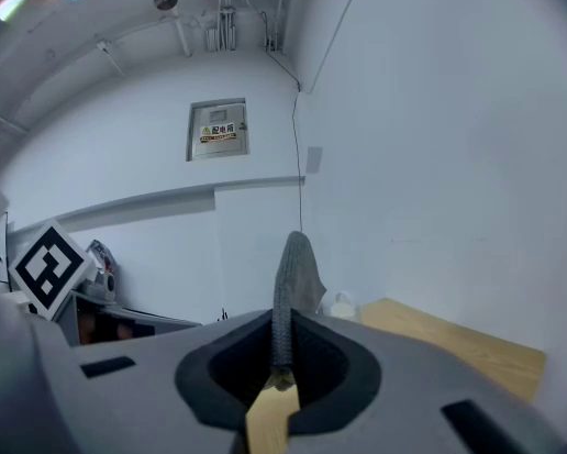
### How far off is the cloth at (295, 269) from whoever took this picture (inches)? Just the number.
4.7

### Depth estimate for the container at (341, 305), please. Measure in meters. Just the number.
0.276

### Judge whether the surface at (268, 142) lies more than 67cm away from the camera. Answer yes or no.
yes

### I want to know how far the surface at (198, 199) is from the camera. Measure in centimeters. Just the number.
117.4

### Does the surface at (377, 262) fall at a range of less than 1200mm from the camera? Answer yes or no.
yes

